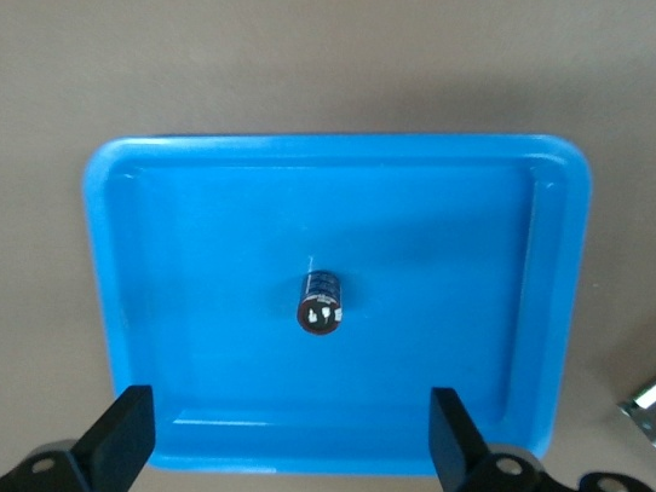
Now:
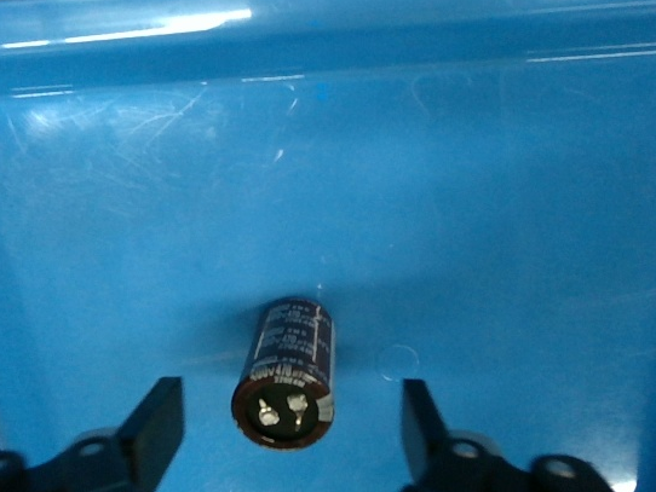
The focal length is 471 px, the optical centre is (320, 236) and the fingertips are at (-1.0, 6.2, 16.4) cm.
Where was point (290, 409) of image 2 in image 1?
[322, 314]
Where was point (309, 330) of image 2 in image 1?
[330, 283]
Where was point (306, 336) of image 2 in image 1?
[329, 285]
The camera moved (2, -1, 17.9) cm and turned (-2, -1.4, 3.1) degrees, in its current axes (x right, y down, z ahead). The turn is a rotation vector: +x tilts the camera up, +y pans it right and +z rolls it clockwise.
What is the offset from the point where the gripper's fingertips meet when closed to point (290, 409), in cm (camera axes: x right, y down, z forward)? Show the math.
Same point in image 1: (322, 314)
Lens distortion: small
With the camera's turn undone = (322, 314) rotated by (2, 1.4, -3.1) degrees = (337, 297)
Shift in y = 297 − 409 = -112 px
Pixels from centre = 297 − 236 = 61 px
Depth = (focal length × move down − pixels from centre × move ahead) / shift = (471 × (-1) − 61 × 17.9) / (-112) = (-471 − 1091.9) / (-112) = -1562.9 / (-112) = 14.0 cm
Right of the camera = (x − centre x) × depth / focal length = (290 − 320) × 14.0 / 471 = -0.9 cm
Down from the camera = (y − centre y) × depth / focal length = (409 − 236) × 14.0 / 471 = 5.1 cm
From the fingertips = (right, down, depth) − fingertips = (-0.9, 5.1, 14.0) − (-1.0, 6.2, 16.4) = (0.1, -1.1, -2.4) cm
Between the fingers? maybe
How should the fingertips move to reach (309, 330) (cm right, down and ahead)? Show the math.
Same point in image 1: (330, 283)
Lens distortion: small
With the camera's turn undone = (330, 283) rotated by (2, 1.4, -3.1) degrees = (344, 266)
Shift in y = 266 − 330 = -64 px
Pixels from centre = 266 − 236 = 30 px
Depth = (focal length × move down − pixels from centre × move ahead) / shift = (471 × (-1) − 30 × 17.9) / (-64) = (-471 − 537) / (-64) = -1008 / (-64) = 15.8 cm
Right of the camera = (x − centre x) × depth / focal length = (309 − 320) × 15.8 / 471 = -0.4 cm
Down from the camera = (y − centre y) × depth / focal length = (330 − 236) × 15.8 / 471 = 3.2 cm
From the fingertips = (right, down, depth) − fingertips = (-0.4, 3.2, 15.8) − (-1.0, 6.2, 16.4) = (0.6, -3.0, -0.6) cm
Between the fingers? no
